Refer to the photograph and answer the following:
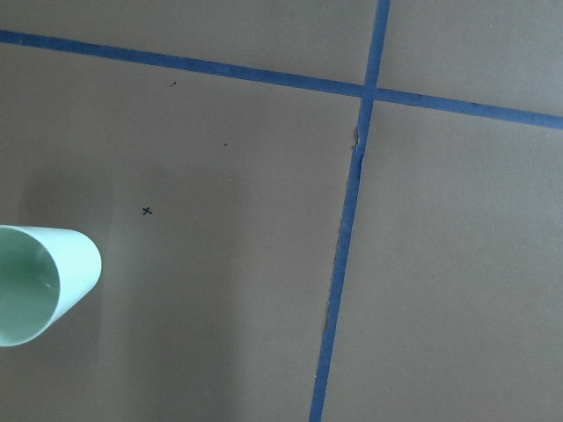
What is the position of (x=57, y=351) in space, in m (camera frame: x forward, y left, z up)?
(0.339, 0.188, -0.118)

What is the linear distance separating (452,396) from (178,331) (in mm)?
239

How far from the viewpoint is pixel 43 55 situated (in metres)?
0.330

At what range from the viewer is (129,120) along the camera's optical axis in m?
0.332

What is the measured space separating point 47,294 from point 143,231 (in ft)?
0.298

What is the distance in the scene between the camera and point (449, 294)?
342 mm

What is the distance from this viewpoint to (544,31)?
33.4 cm

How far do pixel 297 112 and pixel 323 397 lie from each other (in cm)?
24.1

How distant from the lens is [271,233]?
0.338 metres

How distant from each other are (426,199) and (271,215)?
0.129 meters

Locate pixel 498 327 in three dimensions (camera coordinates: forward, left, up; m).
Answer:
(0.344, -0.183, -0.100)

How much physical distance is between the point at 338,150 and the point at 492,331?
0.658 ft

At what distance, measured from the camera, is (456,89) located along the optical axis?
0.335m

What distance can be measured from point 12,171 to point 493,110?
0.399 m

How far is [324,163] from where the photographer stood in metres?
0.336

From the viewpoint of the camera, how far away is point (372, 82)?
1.094 ft

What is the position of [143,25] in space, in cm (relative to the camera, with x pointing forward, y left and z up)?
(33.0, 11.3, 14.9)

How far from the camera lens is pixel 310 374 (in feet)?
1.126
